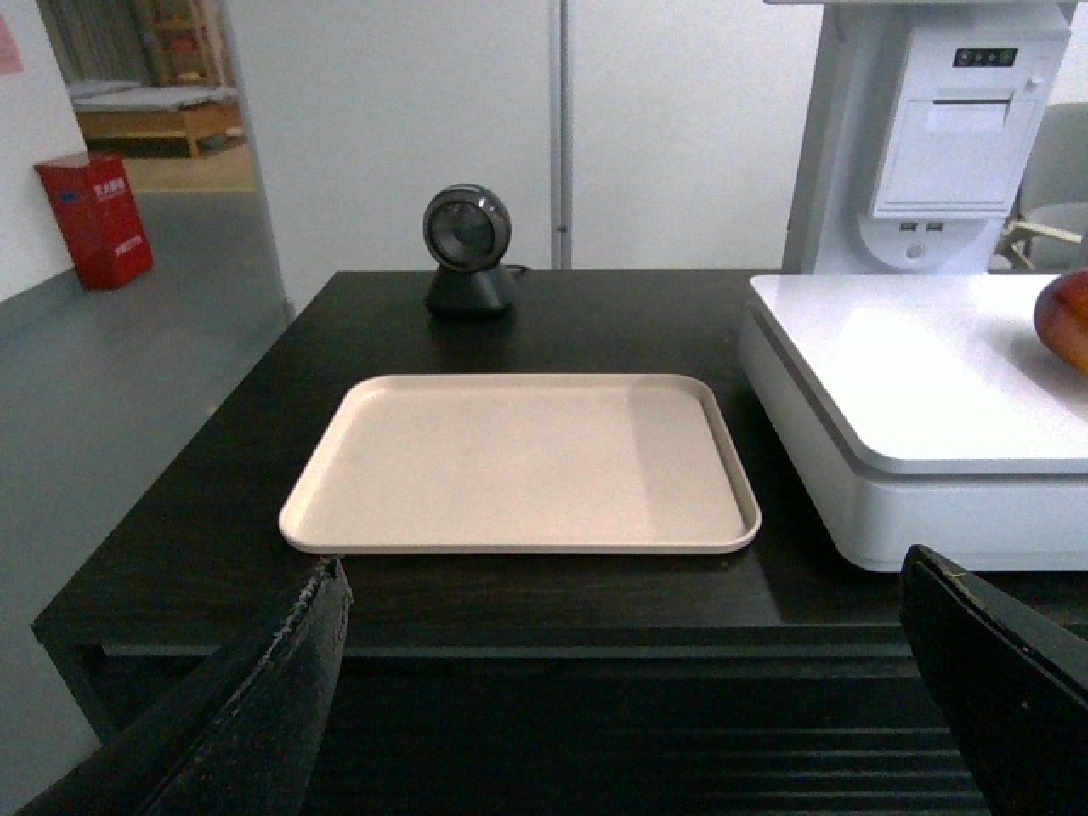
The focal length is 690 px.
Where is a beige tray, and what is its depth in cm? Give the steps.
Pixel: (463, 463)
Endpoints: (308, 464), (738, 464)
Size in pixels = 738 − 308 = 430 px
Real size ≈ 30.0 cm
Depth = focal length × real size / size in pixels = 690 × 30.0 / 430 = 48.1 cm
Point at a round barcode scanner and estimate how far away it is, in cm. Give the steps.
Pixel: (466, 220)
Endpoints: (468, 184), (471, 316)
Size in pixels = √((471 − 468)² + (316 − 184)²) = 132 px
Real size ≈ 13.4 cm
Depth = focal length × real size / size in pixels = 690 × 13.4 / 132 = 70.0 cm
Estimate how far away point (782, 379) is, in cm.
47.8
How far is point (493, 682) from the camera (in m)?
0.39
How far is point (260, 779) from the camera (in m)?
0.08
